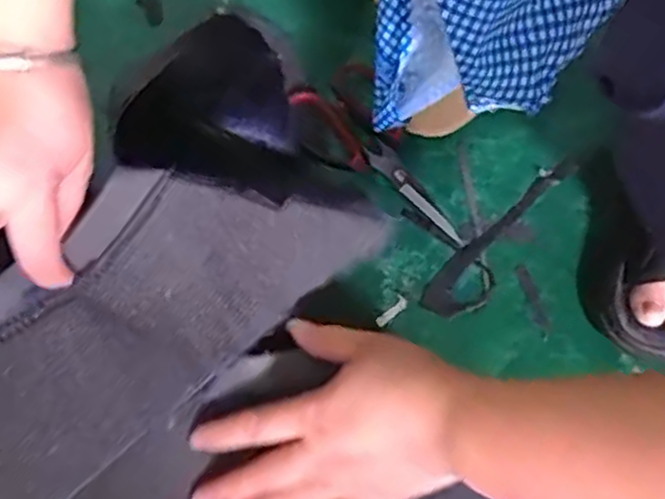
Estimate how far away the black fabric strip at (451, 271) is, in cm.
56.6
